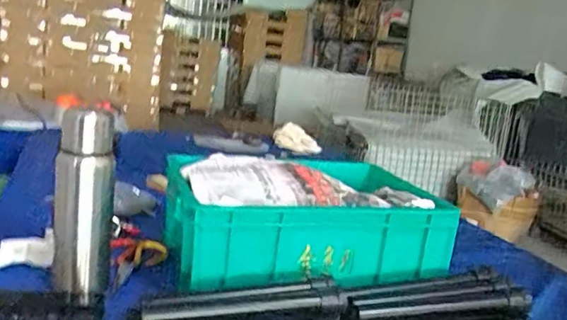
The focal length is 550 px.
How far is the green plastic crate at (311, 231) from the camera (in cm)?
87.1
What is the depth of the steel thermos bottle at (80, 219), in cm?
72.5
